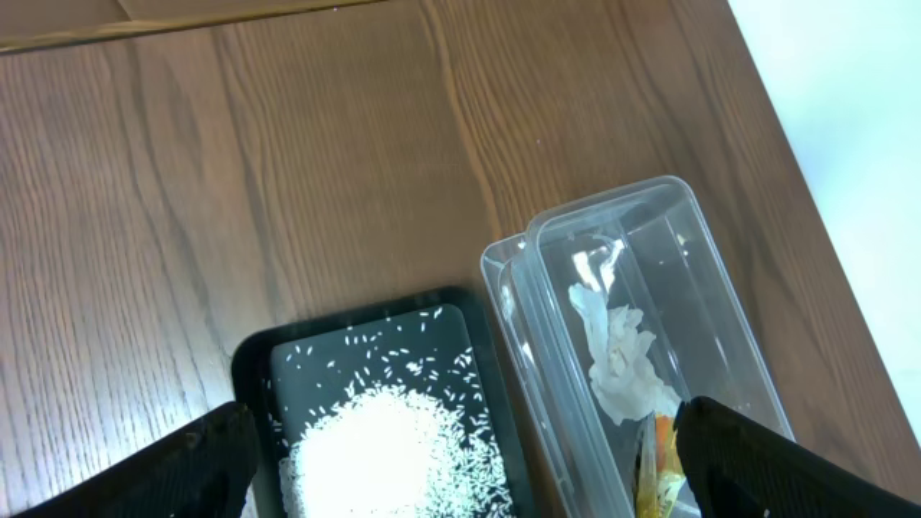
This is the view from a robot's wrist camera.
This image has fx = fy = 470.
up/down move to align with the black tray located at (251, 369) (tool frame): Down 15.9 cm
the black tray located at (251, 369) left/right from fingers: Left 16.2 cm
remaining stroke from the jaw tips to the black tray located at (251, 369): 21.2 cm
